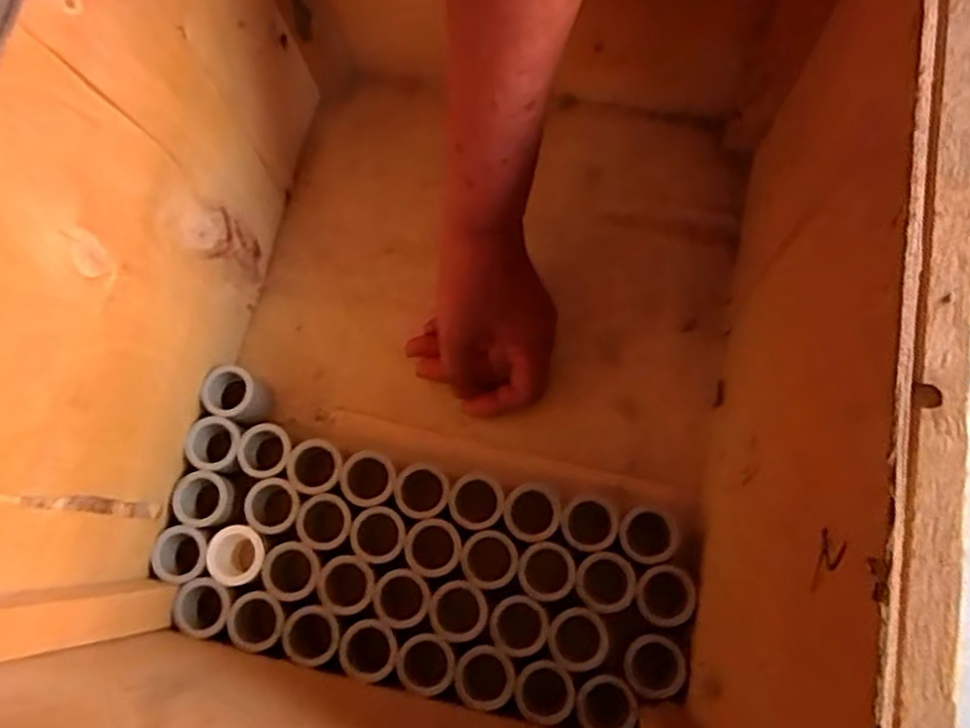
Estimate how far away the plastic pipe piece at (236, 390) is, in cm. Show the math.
Edge pixels: (199, 396), (271, 396)
Actual size ≈ 4.5 cm
Size in pixels = 271 - 199 = 72 px
Focal length ≈ 720 px
Distance = focal length · actual size / size in pixels = 720 · 4.5 / 72 = 45.0 cm
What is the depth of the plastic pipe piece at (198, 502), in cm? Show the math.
Edge pixels: (171, 499), (234, 499)
Actual size ≈ 3.8 cm
Size in pixels = 234 - 171 = 63 px
Distance = focal length · actual size / size in pixels = 720 · 3.8 / 63 = 43.4 cm
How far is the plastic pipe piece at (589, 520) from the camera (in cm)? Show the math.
Edge pixels: (560, 523), (618, 523)
Actual size ≈ 3.3 cm
Size in pixels = 618 - 560 = 58 px
Distance = focal length · actual size / size in pixels = 720 · 3.3 / 58 = 41.0 cm
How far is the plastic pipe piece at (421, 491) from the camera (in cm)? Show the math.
Edge pixels: (421, 463), (421, 520)
Actual size ≈ 3.3 cm
Size in pixels = 520 - 463 = 57 px
Distance = focal length · actual size / size in pixels = 720 · 3.3 / 57 = 41.7 cm
